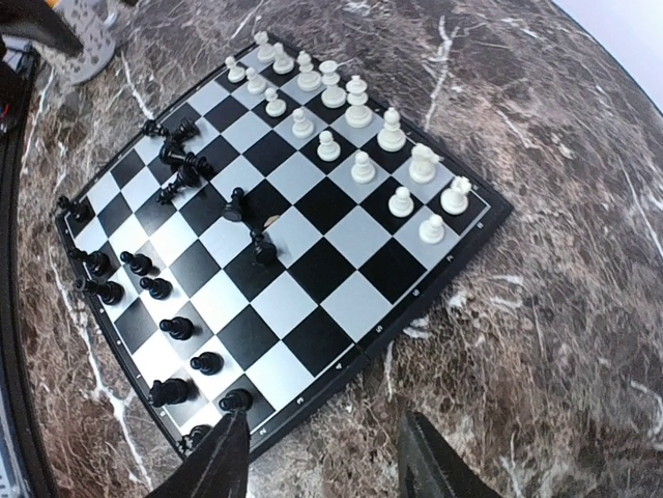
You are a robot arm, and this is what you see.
What's the z-distance of the point at column 549, row 211 from the camera? Answer in a sentence. The point at column 549, row 211 sits 0.231 meters from the camera.
Am I right that the point at column 488, row 203 is closer to the camera than the point at column 195, row 80, or not? True or false? True.
Camera-to-point at column 579, row 294 range? Answer in a sentence. The point at column 579, row 294 has a depth from the camera of 0.209 meters.
